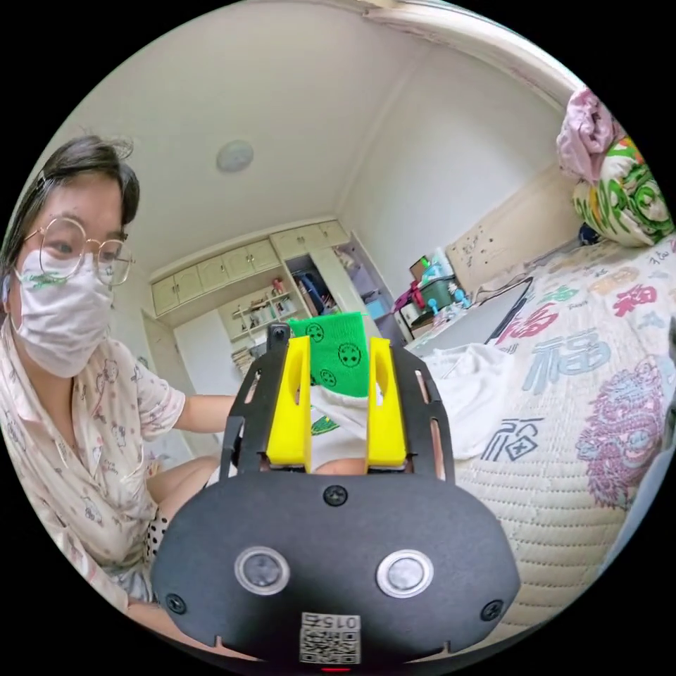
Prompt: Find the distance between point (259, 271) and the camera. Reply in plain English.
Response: From where the picture was taken, point (259, 271) is about 289.6 cm away.

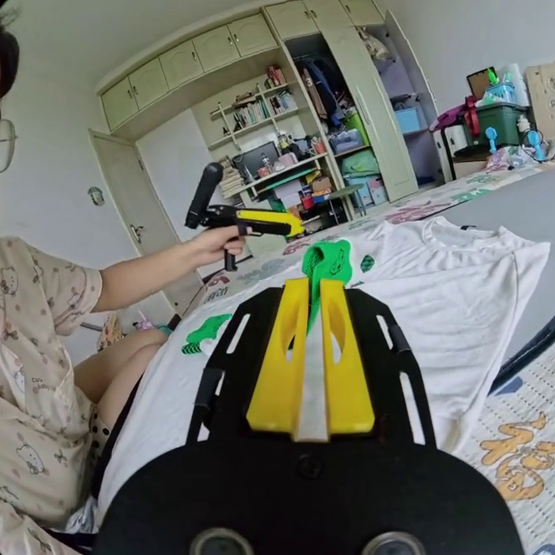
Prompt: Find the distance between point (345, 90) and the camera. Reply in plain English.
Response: From where the picture was taken, point (345, 90) is about 208.2 cm away.

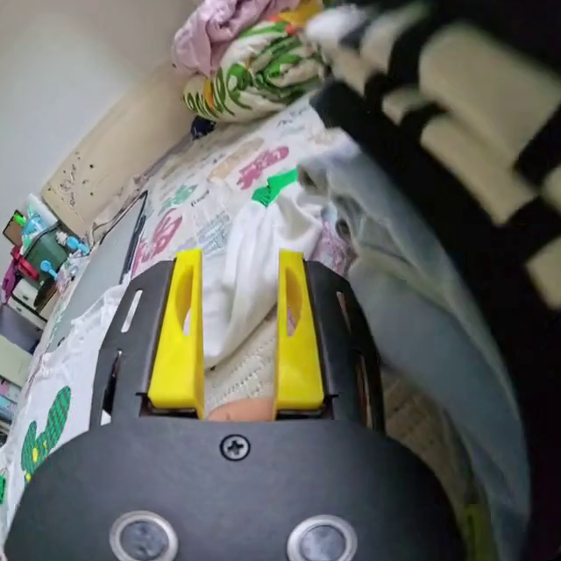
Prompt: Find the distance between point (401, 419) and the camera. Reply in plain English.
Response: From where the picture was taken, point (401, 419) is about 12.6 cm away.

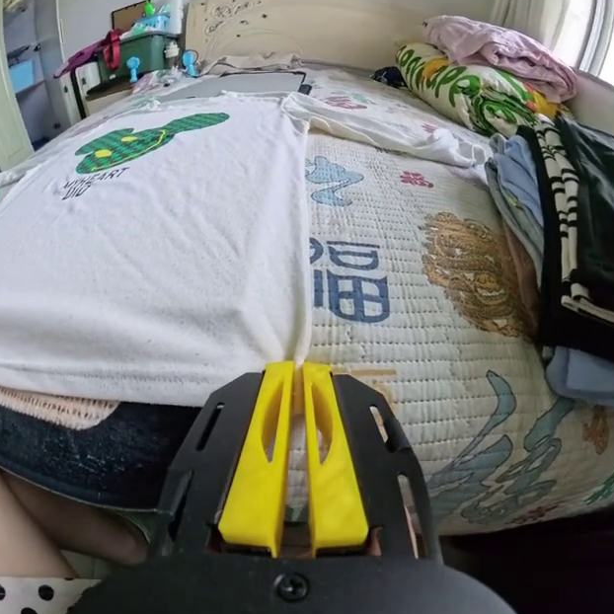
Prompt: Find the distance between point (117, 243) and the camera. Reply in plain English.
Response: From where the picture was taken, point (117, 243) is about 22.0 cm away.

